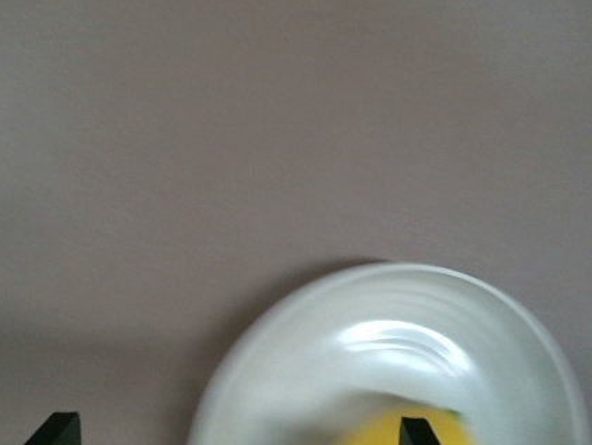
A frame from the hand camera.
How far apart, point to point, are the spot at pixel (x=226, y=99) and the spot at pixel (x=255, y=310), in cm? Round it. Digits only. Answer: 10
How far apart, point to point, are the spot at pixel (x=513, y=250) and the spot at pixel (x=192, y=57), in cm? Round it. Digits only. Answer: 20
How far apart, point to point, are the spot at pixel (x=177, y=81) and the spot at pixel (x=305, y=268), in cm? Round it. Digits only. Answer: 11
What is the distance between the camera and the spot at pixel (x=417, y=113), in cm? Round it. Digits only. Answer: 29
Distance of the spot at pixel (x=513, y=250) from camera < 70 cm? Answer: yes
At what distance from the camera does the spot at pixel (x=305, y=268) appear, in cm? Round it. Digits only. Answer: 27
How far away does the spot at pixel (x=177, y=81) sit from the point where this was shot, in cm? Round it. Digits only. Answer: 26
